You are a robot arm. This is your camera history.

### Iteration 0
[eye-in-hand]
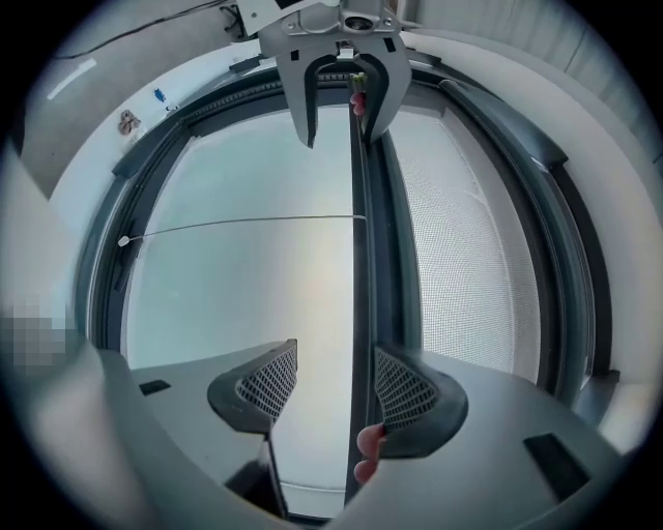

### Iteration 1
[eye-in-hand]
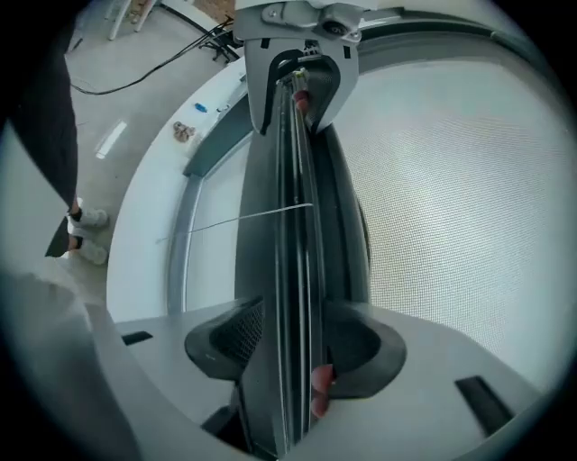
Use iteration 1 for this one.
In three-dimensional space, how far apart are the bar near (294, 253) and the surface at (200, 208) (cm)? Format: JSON {"value_cm": 66.9}
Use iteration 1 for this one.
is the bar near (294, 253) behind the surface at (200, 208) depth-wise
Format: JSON {"value": false}
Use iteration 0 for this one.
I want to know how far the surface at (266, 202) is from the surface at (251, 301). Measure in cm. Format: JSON {"value_cm": 15.2}
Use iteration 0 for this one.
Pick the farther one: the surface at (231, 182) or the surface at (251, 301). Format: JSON {"value": "surface at (231, 182)"}
